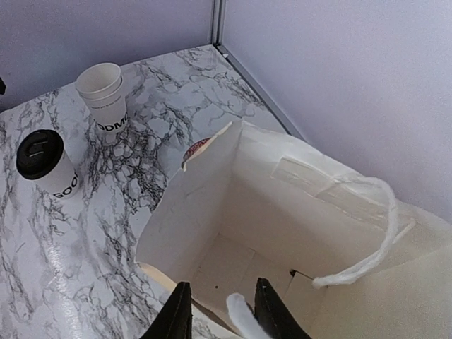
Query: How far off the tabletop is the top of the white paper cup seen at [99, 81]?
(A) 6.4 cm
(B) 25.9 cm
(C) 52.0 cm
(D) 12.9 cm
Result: D
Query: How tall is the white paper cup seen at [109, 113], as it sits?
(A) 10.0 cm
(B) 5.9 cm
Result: A
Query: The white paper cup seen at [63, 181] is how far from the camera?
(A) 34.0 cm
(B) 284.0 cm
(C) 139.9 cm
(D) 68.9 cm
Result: A
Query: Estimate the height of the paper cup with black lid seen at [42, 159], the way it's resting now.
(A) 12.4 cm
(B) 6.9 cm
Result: A
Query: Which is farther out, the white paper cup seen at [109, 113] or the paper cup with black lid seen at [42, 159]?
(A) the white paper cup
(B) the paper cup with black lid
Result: A
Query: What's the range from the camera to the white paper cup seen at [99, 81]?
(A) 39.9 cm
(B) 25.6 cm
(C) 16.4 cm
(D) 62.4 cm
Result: A
